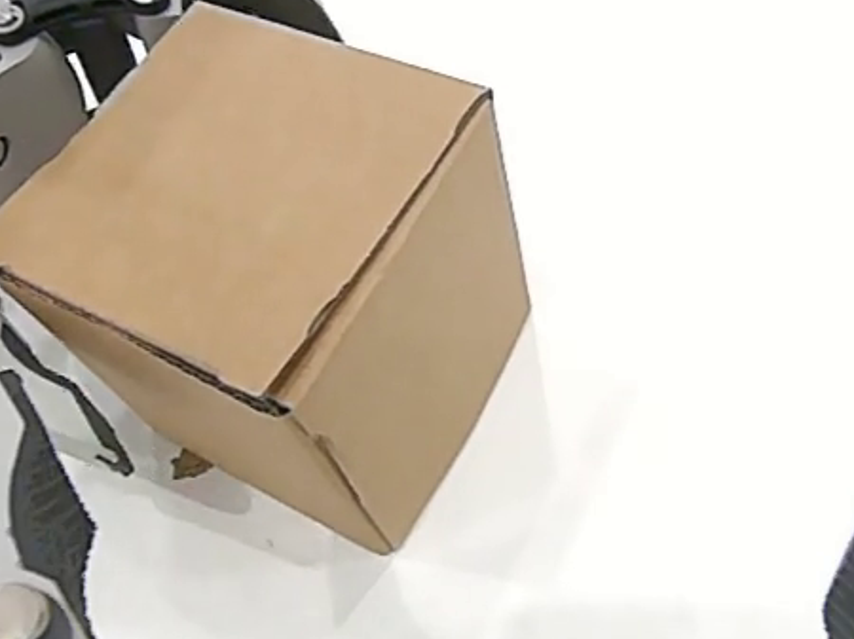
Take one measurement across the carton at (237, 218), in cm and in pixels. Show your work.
Real size ≈ 11.1 cm
Edge pixels: (80, 133), (505, 364)
Size in the image = √((505 − 80)² + (364 − 133)²) = 484 px
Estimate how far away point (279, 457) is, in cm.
19.2
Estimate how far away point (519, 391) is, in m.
0.245
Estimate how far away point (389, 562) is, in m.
0.226
